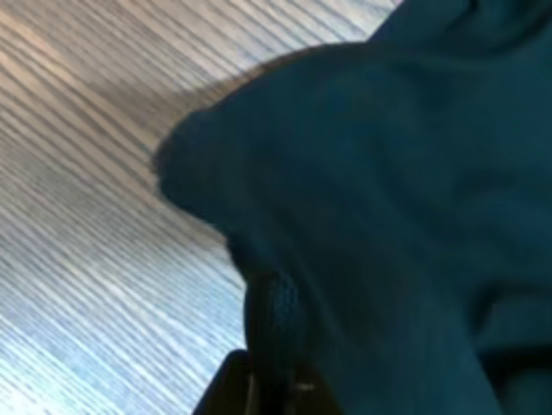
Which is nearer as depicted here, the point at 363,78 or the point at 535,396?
the point at 363,78

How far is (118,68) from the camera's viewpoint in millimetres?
307

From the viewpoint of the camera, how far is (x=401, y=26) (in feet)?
1.05

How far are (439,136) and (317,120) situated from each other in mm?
62

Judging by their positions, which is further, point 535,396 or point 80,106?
point 535,396

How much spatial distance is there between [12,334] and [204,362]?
0.09 metres

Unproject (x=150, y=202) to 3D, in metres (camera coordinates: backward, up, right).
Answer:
(-0.317, 0.003, -0.061)

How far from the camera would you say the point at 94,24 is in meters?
0.30

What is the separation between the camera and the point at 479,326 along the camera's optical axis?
33.9cm

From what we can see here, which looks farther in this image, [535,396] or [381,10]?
[535,396]

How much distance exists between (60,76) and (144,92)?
4.0 centimetres

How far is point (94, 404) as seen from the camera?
32.6cm

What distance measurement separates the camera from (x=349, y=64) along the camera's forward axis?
0.32m

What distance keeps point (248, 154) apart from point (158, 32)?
0.240ft

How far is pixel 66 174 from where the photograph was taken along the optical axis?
1.019ft

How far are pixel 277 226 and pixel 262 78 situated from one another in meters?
0.07

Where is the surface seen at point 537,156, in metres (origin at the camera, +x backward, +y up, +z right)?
(-0.329, 0.026, 0.133)

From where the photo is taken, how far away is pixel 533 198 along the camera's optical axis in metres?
0.33

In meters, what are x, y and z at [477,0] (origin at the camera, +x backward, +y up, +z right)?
(-0.321, 0.105, 0.102)

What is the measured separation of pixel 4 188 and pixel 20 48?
0.07 metres

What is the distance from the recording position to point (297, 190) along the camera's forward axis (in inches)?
12.62
